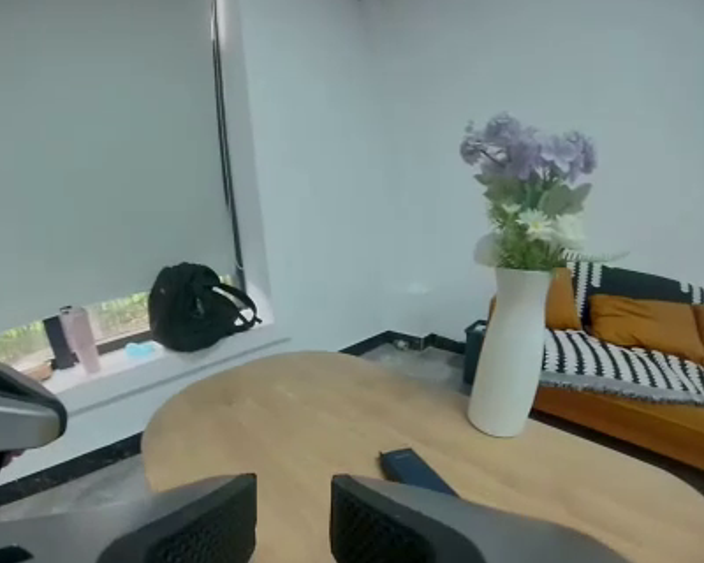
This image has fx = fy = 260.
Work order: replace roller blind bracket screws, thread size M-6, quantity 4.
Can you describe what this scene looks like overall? This is a room with pale walls, seen past dark gripper jaws over a light wooden table that holds a white vase of flowers and a small dark object. On the left, a black bag and a few other items sit on a window sill below a lowered blind. On the right is a brown couch with orange-brown cushions and a black-and-white patterned throw.
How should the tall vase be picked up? Grip its body gently and keep it upright.
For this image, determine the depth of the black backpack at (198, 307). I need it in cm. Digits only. 82.9
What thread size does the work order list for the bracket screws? The work order lists thread size M-6.
